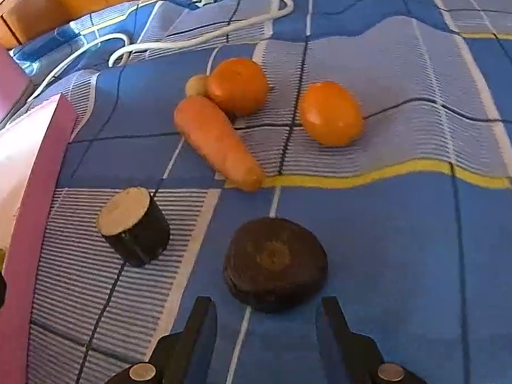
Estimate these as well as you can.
- Does the dark round slice @ 274,268 measure less than 30 millimeters from side to side? Write 1 for yes and 0 for no.
= 0
- Which one is closer to the lens, the carrot or the dark round slice @ 274,268, in this image?
= dark round slice
